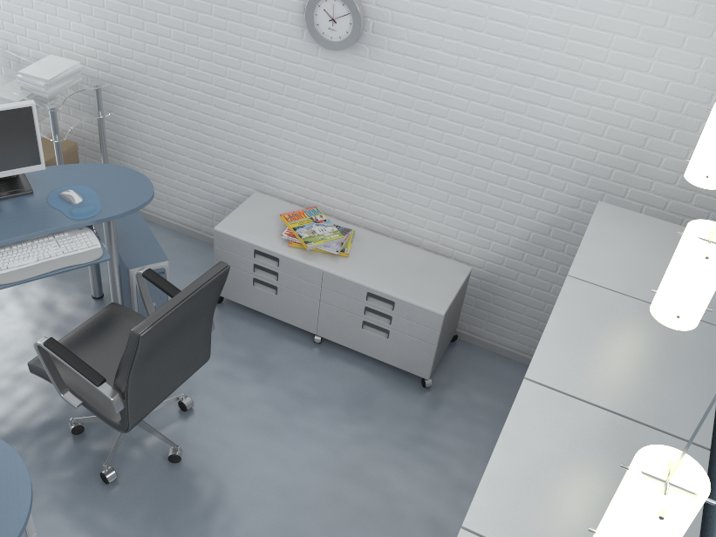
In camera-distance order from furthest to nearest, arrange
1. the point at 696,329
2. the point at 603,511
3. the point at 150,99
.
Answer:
the point at 150,99, the point at 696,329, the point at 603,511

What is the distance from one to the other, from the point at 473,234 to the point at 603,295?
3.94 ft

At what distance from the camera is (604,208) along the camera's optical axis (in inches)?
122

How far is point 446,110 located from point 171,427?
1.88m

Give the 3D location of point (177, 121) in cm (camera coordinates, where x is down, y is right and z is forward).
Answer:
(-80, -99, 419)

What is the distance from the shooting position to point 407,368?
379cm

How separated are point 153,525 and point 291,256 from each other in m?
1.38

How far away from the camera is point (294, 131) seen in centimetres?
390

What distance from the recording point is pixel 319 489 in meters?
3.26

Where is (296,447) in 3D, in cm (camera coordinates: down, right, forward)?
(80, -28, 342)

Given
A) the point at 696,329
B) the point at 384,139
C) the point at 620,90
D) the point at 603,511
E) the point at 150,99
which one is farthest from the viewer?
the point at 150,99

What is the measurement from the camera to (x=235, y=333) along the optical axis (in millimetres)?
3956

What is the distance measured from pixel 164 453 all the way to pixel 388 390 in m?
1.10

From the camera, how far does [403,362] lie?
3.78 meters

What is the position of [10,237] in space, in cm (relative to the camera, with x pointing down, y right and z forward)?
(-13, -144, 316)

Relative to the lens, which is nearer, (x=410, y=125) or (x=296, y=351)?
(x=410, y=125)

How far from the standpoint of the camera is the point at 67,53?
4273mm

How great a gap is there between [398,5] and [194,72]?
121cm

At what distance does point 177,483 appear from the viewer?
10.5 ft

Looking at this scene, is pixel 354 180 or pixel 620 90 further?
pixel 354 180

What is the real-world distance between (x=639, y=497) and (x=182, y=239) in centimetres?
366

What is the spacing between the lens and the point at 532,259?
371cm

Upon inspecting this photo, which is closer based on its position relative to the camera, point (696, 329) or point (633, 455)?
point (633, 455)
